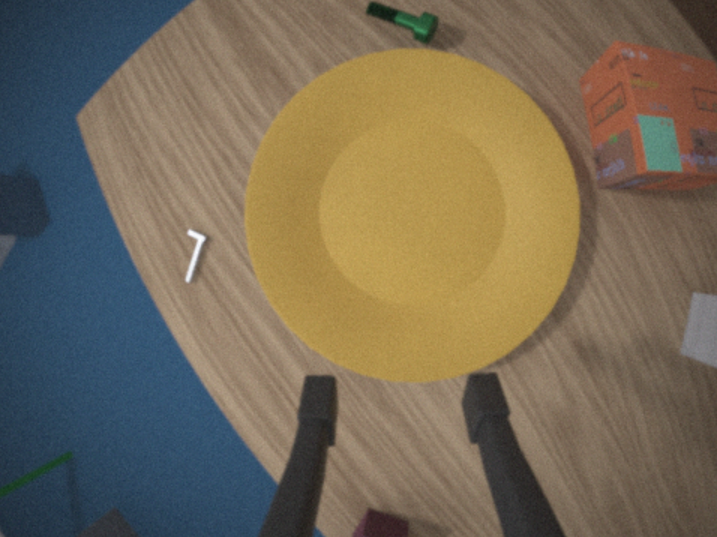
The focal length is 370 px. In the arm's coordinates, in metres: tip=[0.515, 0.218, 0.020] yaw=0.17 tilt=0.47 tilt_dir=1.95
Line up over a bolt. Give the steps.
Bolt: at (405, 20)
Where the gripper would land: (406, 324)
Error right in the image ≈ 0.003 m
Error up in the image ≈ 0.203 m
Image right, in the arm's axes = (cos(yaw), sin(yaw)) = (cos(0.17), sin(0.17)) = (0.986, 0.169)
Image up, in the arm's axes = (-sin(yaw), cos(yaw)) = (-0.169, 0.986)
Move = error right * image right + error up * image up = 0.003 * (0.986, 0.169) + 0.203 * (-0.169, 0.986) = (-0.031, 0.201) m
Target = tip + move = (0.515, 0.218) + (-0.031, 0.201) = (0.484, 0.419) m
Distance to move = sqrt((-0.031)^2 + 0.201^2) = 0.203 m
Lined up to begin with (within 0.02 m)? 0.203 >= 0.02, so no
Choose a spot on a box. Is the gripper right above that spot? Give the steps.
Box: at (657, 120)
Where the gripper would land: (406, 324)
Error right in the image ≈ 0.148 m
Error up in the image ≈ 0.120 m
Image right, in the arm's axes = (cos(yaw), sin(yaw)) = (cos(0.17), sin(0.17)) = (0.986, 0.169)
Image up, in the arm's axes = (-sin(yaw), cos(yaw)) = (-0.169, 0.986)
Move = error right * image right + error up * image up = 0.148 * (0.986, 0.169) + 0.120 * (-0.169, 0.986) = (0.126, 0.143) m
Target = tip + move = (0.515, 0.218) + (0.126, 0.143) = (0.641, 0.361) m
Distance to move = sqrt(0.126^2 + 0.143^2) = 0.191 m
Lined up (within 0.02 m)? 0.191 >= 0.02, so no
